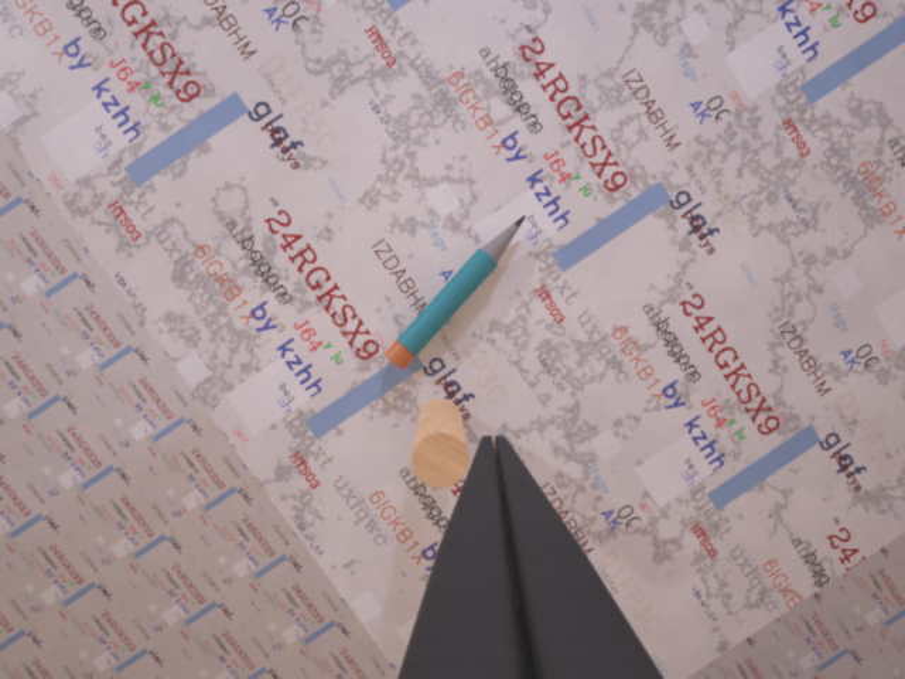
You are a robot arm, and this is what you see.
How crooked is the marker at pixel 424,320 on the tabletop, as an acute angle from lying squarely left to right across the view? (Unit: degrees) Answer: 48 degrees.
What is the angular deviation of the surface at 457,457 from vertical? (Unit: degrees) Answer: 90 degrees.
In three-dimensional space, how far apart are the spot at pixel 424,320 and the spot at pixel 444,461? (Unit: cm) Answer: 10.1 cm.
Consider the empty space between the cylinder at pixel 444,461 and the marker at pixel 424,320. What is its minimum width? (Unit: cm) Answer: 2.9 cm.
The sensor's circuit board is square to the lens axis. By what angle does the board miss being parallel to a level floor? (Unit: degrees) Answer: 4 degrees.
